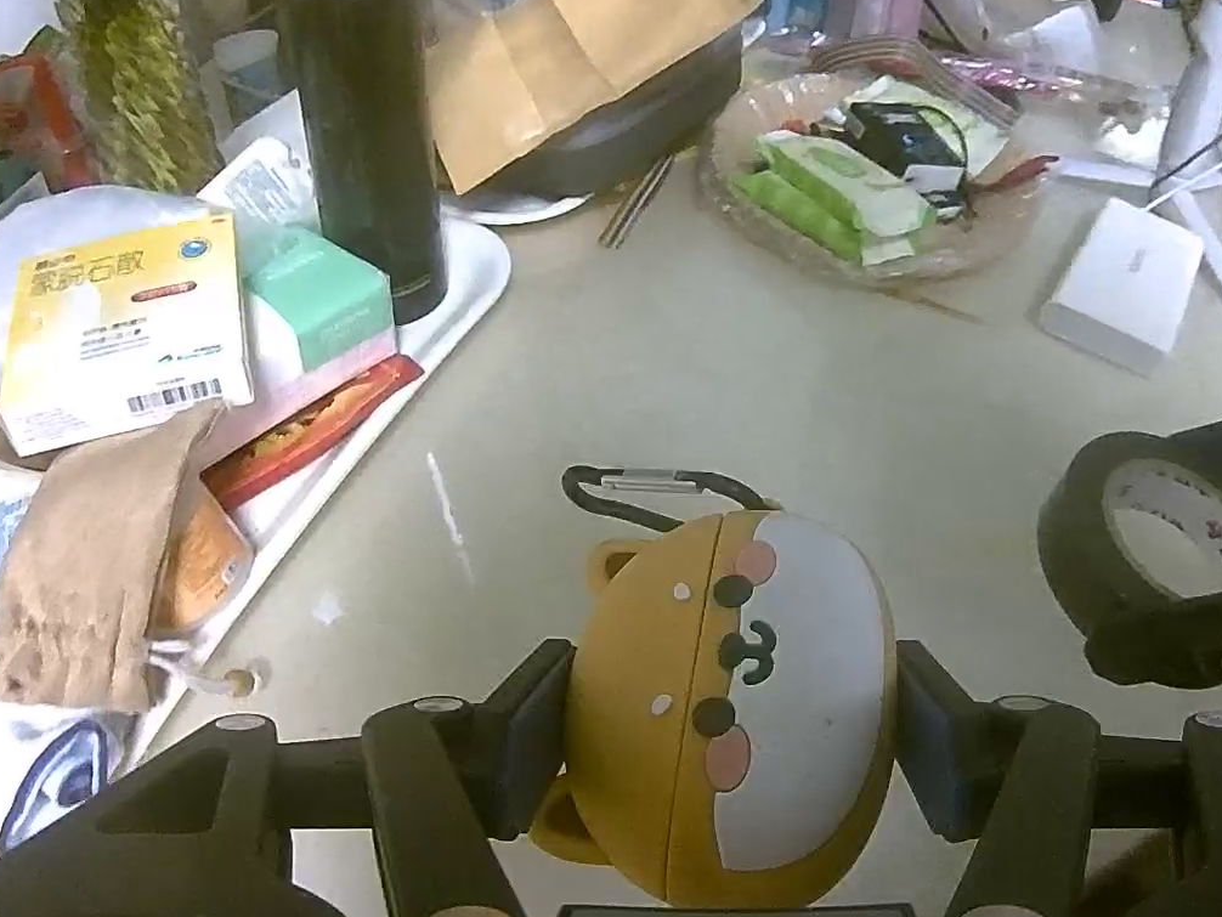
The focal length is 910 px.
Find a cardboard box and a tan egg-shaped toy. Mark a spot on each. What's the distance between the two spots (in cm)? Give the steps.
Cardboard box: pixel (123, 326), depth ≈ 30.7 cm
Tan egg-shaped toy: pixel (730, 698), depth ≈ 11.4 cm
Offset in the image plane ≈ 26.4 cm
Depth offset = 30.7 − 11.4 = 19.3 cm
Total distance = √(offset in the image plane² + depth offset²) = √(26.4² + 19.3²) = 32.7 cm
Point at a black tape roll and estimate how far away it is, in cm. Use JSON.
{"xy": [1095, 578], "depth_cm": 20.1}
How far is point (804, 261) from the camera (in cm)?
52.0
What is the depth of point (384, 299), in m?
0.41
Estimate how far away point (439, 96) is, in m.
0.48
